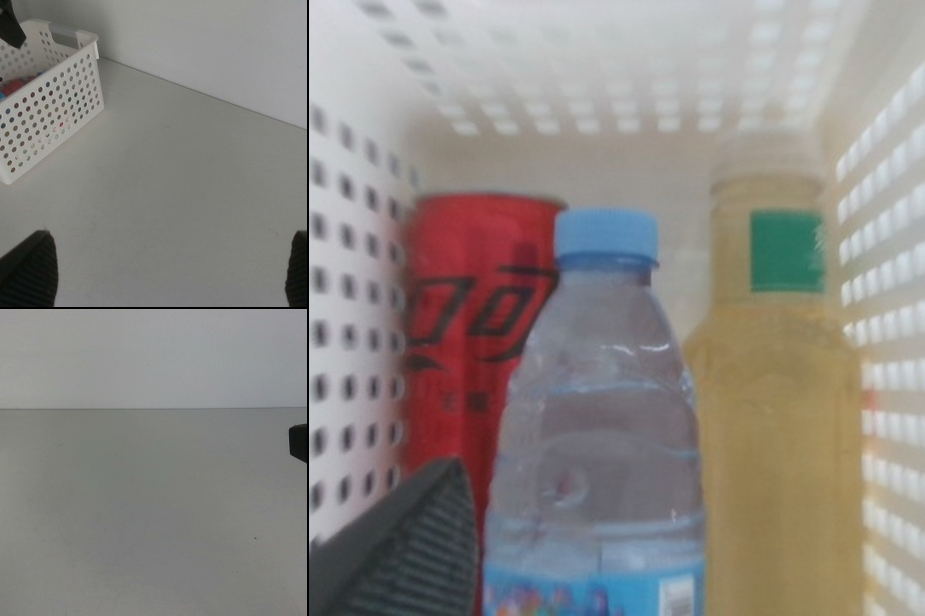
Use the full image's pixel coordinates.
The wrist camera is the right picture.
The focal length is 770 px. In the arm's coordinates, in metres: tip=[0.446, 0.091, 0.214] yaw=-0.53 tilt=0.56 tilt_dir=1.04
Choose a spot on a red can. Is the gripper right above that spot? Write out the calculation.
Red can: pixel (468, 358)
Where the gripper would land: (716, 476)
Error right in the picture ≈ -0.079 m
Error up in the picture ≈ 0.042 m
Picture right, in the arm's axes = (cos(yaw), sin(yaw)) = (cos(-0.53), sin(-0.53)) = (0.863, -0.506)
Picture up, in the arm's axes = (-sin(yaw), cos(yaw)) = (0.506, 0.863)
Move = error right × picture right + error up × picture up = -0.079 × (0.863, -0.506) + 0.042 × (0.506, 0.863) = (-0.047, 0.076) m
New position = tip + move = (0.446, 0.091) + (-0.047, 0.076) = (0.399, 0.167) m
Distance to move = √((-0.047)² + 0.076²) = 0.089 m
Lined up (within 0.02 m)? 0.089 ≥ 0.02, so no
